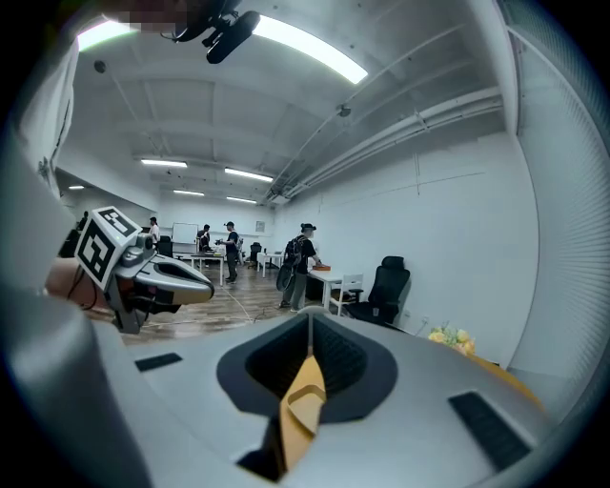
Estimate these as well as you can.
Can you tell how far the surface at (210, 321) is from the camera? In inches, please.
66
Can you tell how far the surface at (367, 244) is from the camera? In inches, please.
95
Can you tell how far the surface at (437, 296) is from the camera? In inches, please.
53
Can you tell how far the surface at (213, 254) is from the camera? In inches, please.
134
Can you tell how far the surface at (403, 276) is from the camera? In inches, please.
65
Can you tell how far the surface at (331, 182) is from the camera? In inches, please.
138
